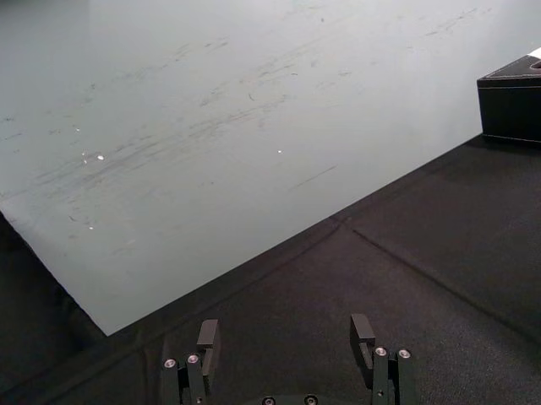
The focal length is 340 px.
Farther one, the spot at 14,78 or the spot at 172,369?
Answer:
spot at 14,78
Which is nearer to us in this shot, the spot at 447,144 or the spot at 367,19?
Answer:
spot at 367,19
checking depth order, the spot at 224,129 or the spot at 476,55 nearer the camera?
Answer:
spot at 224,129
